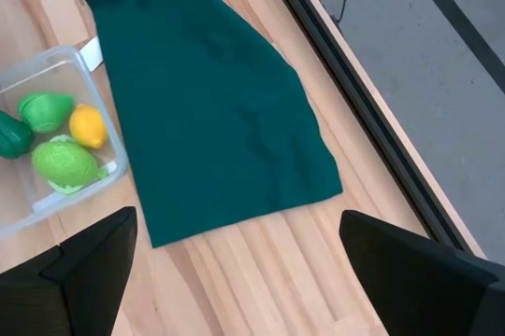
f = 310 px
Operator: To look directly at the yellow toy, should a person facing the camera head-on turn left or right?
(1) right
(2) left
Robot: (1) right
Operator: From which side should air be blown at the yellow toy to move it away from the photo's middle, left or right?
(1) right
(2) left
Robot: (1) right
